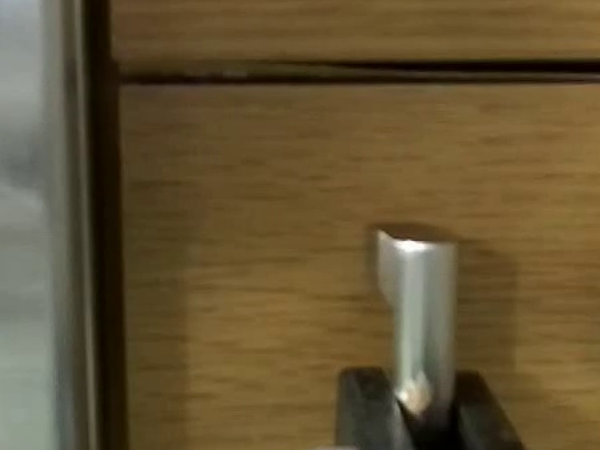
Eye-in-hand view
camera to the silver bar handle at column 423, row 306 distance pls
15.5 centimetres.

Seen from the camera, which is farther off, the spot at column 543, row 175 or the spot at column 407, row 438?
The spot at column 543, row 175.

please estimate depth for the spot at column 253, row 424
17.3 centimetres.

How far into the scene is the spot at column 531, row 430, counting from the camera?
18.5 centimetres.

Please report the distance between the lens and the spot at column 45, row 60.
14.5 centimetres.

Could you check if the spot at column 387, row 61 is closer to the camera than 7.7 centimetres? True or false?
False.

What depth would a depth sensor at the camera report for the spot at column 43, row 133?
14.5 centimetres.

